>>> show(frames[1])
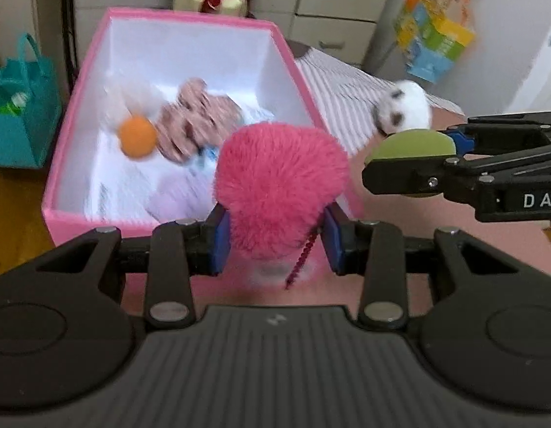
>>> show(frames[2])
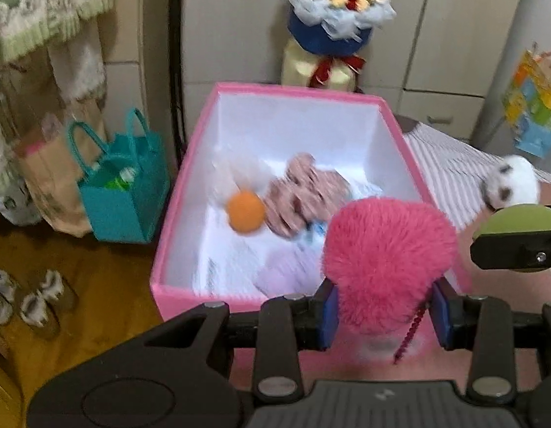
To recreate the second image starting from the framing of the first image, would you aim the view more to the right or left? left
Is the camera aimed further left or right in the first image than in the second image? right
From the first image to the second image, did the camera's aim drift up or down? up
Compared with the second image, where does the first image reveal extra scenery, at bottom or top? bottom
